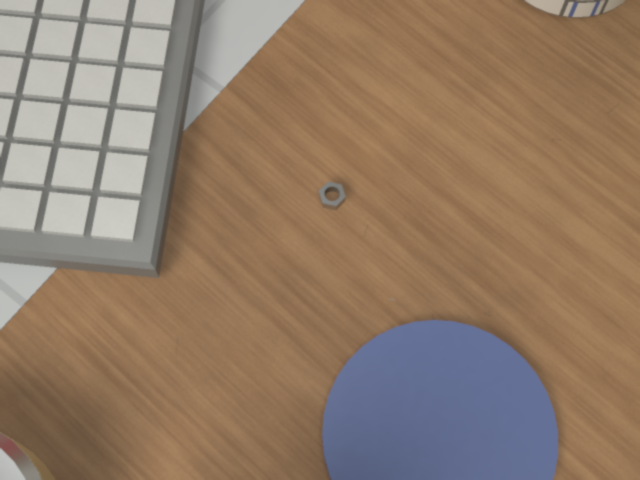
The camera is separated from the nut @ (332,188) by 0.407 m.
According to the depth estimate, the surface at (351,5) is 0.441 m from the camera.
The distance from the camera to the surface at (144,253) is 0.384 m.
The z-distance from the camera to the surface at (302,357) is 0.386 m.
